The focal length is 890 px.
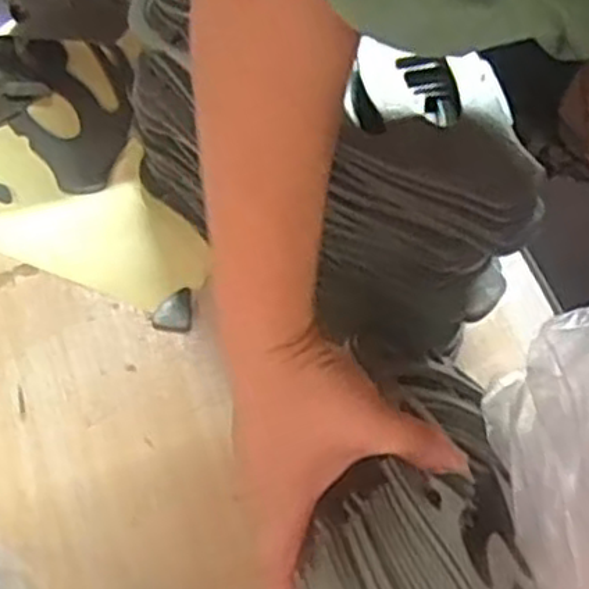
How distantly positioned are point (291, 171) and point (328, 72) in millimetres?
44

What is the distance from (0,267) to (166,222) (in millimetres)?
113

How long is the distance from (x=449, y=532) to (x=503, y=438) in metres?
0.109

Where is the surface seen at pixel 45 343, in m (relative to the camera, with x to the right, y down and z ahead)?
(-0.157, 0.031, 0.561)

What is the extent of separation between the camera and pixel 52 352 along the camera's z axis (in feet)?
1.833

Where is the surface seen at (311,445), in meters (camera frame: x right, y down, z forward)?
(0.007, 0.066, 0.400)

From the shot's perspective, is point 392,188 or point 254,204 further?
point 392,188

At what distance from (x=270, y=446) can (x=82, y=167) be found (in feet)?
1.057

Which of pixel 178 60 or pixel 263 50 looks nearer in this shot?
pixel 263 50

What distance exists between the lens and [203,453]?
1.736 ft

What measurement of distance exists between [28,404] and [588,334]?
1.064 feet

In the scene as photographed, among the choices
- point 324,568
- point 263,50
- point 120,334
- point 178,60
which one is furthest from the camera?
point 120,334

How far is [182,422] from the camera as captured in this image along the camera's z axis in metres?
0.539

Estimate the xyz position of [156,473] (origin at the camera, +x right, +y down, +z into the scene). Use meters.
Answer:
(-0.081, 0.103, 0.524)

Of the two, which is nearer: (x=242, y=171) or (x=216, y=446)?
(x=242, y=171)

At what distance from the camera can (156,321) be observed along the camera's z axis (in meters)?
0.570

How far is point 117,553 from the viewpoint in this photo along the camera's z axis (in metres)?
0.499

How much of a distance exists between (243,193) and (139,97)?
0.203m

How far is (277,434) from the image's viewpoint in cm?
40.1

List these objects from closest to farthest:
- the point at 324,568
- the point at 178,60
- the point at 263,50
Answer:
the point at 263,50
the point at 324,568
the point at 178,60

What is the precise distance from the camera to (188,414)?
54.3 centimetres

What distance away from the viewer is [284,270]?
39.0 centimetres

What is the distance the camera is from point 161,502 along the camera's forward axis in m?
0.514
